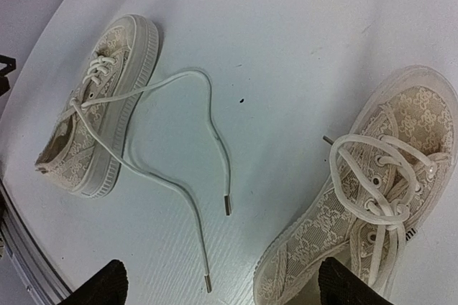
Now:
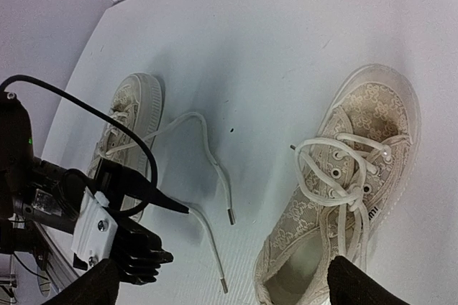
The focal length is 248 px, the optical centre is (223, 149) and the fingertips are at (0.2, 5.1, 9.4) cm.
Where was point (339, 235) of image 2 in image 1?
[375, 257]
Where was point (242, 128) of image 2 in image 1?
[255, 100]
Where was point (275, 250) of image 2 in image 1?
[294, 263]
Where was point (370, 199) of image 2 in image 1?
[408, 219]
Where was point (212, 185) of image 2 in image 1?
[208, 162]
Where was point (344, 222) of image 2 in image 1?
[382, 244]
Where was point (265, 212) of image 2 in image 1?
[271, 207]
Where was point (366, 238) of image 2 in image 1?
[399, 262]
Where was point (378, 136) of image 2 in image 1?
[418, 147]
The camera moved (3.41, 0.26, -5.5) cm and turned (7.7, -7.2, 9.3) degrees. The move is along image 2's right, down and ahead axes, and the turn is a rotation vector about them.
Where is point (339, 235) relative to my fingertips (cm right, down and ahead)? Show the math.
In image 1: (375, 257)
Lens distortion: too large to triangulate
Estimated depth ≈ 15.3 cm
Right of the camera ≈ 8.1 cm
Down from the camera ≈ 6.0 cm
From the fingertips = (right, down, depth) − fingertips = (8.1, 6.0, 15.3) − (0.2, 5.1, 9.4) = (7.9, 0.9, 5.9) cm
Would the fingertips close on that exact spot? no
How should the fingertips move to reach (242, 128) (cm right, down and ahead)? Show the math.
In image 1: (255, 100)
Lens distortion: small
Corrected for the turn = (255, 100) rotated by (-7.7, 7.2, -9.3) degrees = (281, 126)
Parallax in x = 281 − 242 = 39 px
Pixels from centre = 281 − 223 = 58 px
Depth = (focal length × move right − pixels from centre × move ahead) ÷ parallax = (248 × 3.41 − 58 × (-5.5)) ÷ 39 = (845.68 − (-319)) ÷ 39 = 1164.68 ÷ 39 = 29.9 cm
Right of the camera = (x − centre x) × depth ÷ focal length = (242 − 223) × 29.9 ÷ 248 = 2.3 cm
Down from the camera = (y − centre y) × depth ÷ focal length = (128 − 149) × 29.9 ÷ 248 = -2.5 cm
From the fingertips = (right, down, depth) − fingertips = (2.3, -2.5, 29.9) − (0.2, 5.1, 9.4) = (2.1, -7.6, 20.5) cm
Would the fingertips close on that exact spot? no
